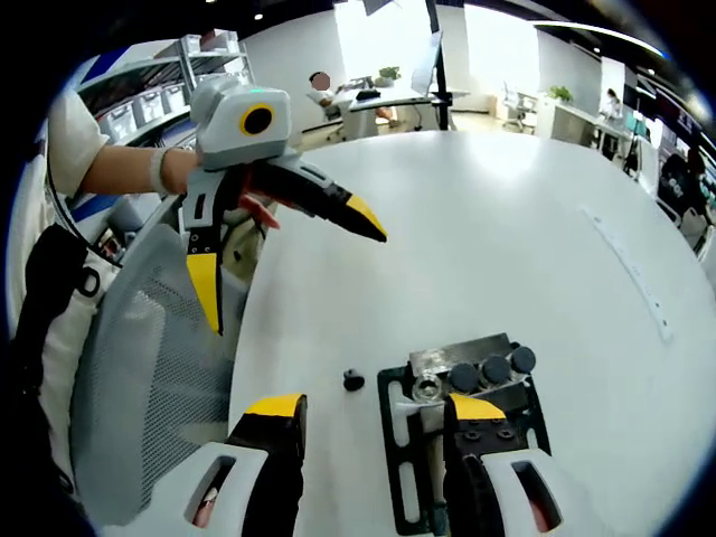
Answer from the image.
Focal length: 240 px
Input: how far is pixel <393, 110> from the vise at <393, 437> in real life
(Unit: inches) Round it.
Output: Around 141 inches.
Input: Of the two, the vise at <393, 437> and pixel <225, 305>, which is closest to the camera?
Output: The vise at <393, 437>, it seems.
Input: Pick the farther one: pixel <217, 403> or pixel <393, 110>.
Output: I'd go with pixel <393, 110>.
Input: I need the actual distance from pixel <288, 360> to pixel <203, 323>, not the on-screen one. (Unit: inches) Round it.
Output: The distance is about 5 inches.
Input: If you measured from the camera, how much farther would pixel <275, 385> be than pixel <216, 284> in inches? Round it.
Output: Pixel <275, 385> is farther by 3 inches.
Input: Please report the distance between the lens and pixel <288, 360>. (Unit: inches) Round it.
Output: Estimated at 9 inches.
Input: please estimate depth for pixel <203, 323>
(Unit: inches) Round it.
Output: 9 inches.
